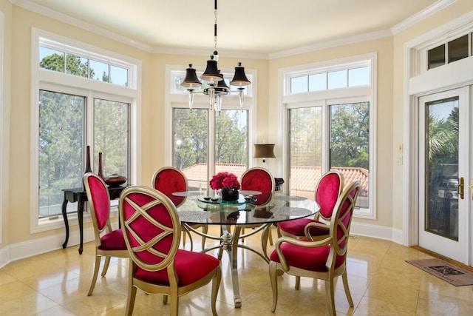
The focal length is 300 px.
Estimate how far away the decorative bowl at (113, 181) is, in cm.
415.6
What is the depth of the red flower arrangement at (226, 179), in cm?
291.4
